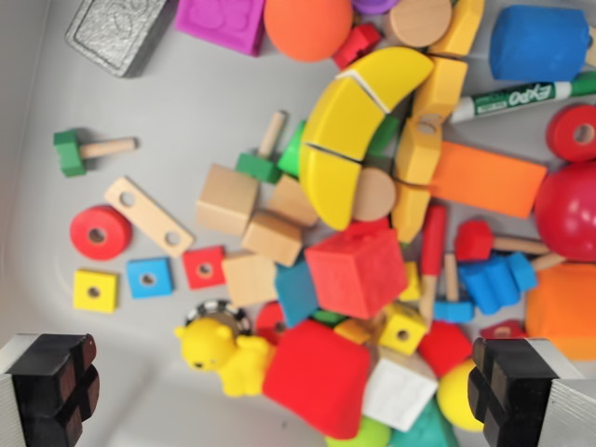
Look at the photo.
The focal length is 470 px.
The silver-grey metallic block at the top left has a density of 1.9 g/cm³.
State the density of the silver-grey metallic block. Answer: The silver-grey metallic block has a density of 1.9 g/cm³.
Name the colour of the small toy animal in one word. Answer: Yellow
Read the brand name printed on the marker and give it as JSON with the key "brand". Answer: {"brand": "EXPO"}
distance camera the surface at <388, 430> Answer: 43.4 cm
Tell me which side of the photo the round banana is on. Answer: The banana is curved, not round; it's near the top centre.
